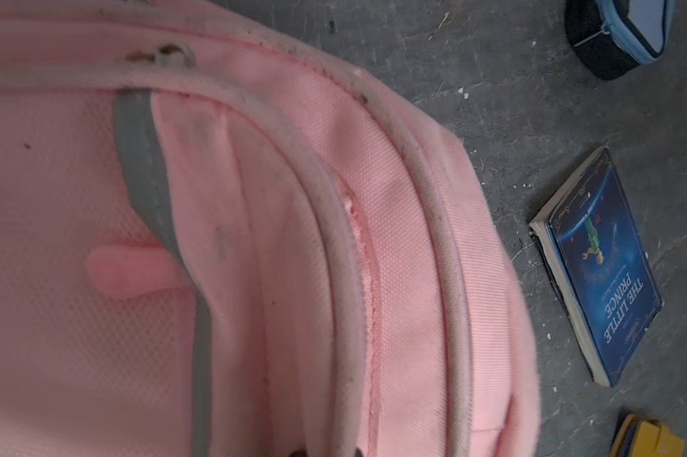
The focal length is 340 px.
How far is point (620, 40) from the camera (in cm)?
33.1
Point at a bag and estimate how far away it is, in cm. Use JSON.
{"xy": [617, 20], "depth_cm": 32.0}
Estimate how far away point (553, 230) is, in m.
0.331
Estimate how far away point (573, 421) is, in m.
0.388
